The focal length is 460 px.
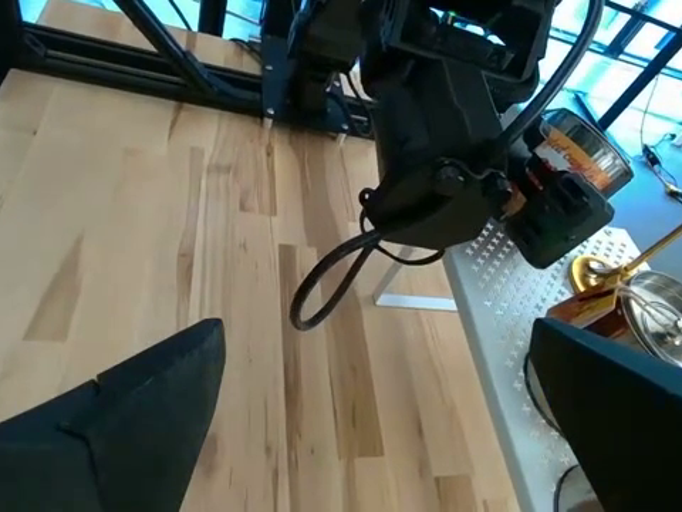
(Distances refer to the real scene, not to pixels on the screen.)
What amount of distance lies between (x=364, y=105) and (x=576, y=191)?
471 millimetres

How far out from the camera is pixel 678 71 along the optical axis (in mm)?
3821

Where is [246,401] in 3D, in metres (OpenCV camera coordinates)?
(-0.081, 0.126, 0.396)

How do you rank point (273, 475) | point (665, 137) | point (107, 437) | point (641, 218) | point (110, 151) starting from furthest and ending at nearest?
1. point (665, 137)
2. point (641, 218)
3. point (110, 151)
4. point (273, 475)
5. point (107, 437)

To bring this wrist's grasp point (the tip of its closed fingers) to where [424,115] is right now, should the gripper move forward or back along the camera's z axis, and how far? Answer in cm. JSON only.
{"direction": "forward", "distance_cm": 11.2}

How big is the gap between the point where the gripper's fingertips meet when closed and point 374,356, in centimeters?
36.7

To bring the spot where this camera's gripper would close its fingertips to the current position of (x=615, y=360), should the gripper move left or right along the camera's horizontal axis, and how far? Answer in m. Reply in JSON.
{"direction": "right", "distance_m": 0.037}

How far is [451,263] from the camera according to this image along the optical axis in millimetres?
358

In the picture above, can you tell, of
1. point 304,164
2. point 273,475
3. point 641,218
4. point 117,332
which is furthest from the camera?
point 641,218

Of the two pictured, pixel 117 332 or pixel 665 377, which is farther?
pixel 117 332

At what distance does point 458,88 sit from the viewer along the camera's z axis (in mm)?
216

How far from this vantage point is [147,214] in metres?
0.481

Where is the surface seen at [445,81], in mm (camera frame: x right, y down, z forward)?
(50, -83, 218)

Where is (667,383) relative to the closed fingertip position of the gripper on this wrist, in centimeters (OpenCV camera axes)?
(4.0, 0.2, -3.8)

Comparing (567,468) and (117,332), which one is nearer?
(567,468)

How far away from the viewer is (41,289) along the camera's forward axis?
15.68 inches

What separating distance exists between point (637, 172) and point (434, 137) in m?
3.341

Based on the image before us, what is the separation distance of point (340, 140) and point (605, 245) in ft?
1.240

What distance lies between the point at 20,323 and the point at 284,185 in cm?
31.2

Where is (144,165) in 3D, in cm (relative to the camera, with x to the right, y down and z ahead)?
(-22.3, -10.2, 52.0)

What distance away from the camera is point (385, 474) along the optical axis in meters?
0.396

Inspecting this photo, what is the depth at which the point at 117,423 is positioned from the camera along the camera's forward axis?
2.48 inches

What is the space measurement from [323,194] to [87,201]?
26.6 centimetres

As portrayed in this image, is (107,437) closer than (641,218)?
Yes

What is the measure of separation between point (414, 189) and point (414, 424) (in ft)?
0.940

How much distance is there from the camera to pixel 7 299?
1.257 ft

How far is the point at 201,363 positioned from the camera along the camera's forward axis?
0.299ft
